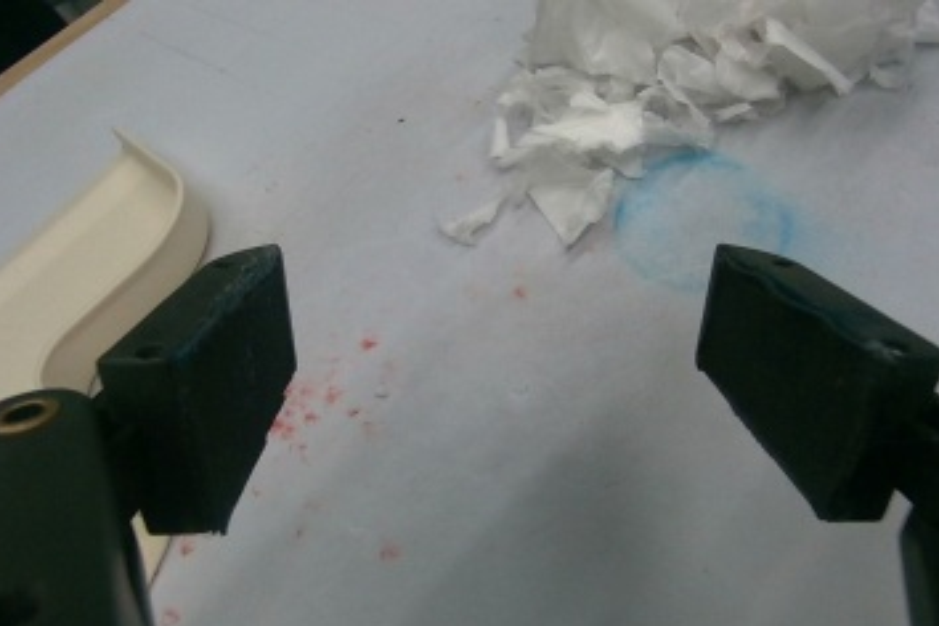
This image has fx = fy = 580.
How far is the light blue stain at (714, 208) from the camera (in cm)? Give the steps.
Real size ≈ 4.3 cm
Edge pixels: (622, 251), (767, 185)
Size in pixels = √((767 - 622)² + (251 - 185)²) = 159 px
Distance = focal length × real size / size in pixels = 580 × 4.3 / 159 = 15.7 cm
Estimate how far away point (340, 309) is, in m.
0.176
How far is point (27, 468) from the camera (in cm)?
6.0
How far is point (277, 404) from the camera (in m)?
0.099
